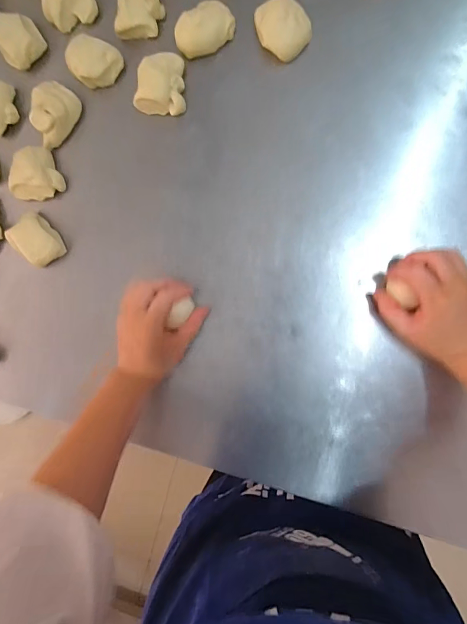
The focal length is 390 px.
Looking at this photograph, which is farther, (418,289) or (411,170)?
(411,170)

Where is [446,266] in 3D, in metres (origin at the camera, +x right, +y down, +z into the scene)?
(0.227, -0.048, 0.415)

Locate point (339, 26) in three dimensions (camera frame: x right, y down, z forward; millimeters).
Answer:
(126, -340, 463)

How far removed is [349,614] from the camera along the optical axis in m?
0.36

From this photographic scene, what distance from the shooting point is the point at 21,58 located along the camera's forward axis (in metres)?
0.49

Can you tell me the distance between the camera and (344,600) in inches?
14.72

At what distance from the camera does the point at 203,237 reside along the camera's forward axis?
50.4 cm

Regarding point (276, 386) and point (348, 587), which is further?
point (276, 386)

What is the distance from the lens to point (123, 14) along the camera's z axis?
0.47m

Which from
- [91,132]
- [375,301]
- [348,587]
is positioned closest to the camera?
[348,587]

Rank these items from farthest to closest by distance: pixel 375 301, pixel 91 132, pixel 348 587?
pixel 91 132
pixel 375 301
pixel 348 587

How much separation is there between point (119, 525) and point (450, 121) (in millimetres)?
1325

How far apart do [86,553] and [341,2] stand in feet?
2.06

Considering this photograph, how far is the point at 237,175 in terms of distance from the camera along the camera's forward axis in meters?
0.49

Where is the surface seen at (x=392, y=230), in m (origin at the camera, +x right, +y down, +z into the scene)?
(0.195, -0.101, 0.479)

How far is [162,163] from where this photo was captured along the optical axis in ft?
1.67

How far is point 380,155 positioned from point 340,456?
0.38 m

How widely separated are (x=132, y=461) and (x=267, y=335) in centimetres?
97.8

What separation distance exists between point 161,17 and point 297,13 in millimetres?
169

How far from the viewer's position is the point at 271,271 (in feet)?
1.60

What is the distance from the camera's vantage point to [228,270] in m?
0.50

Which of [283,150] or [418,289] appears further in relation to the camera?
[283,150]

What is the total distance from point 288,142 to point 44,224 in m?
0.33
